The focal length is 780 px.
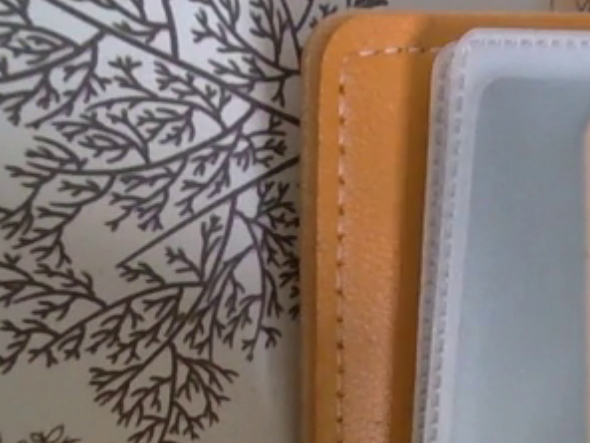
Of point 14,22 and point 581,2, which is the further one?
point 581,2

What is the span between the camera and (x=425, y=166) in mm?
84

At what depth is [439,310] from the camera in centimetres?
8.4

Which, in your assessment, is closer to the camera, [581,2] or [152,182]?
[152,182]

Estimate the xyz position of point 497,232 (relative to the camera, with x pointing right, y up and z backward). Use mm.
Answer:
(22, -1, -85)

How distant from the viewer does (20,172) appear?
0.07 m

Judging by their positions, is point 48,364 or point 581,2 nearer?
point 48,364

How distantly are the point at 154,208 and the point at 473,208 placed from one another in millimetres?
33

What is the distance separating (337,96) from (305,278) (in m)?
0.02

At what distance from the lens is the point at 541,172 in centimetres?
8.5

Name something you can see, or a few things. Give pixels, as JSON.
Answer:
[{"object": "clear sleeve", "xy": [511, 334]}]

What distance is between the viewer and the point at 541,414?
92 mm

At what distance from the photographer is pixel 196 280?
3.15 inches

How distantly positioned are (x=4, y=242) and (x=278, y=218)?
0.03m

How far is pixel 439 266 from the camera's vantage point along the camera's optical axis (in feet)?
0.27

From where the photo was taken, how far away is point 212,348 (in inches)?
3.21

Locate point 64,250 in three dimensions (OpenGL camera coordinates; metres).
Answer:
(-0.022, -0.003, -0.074)
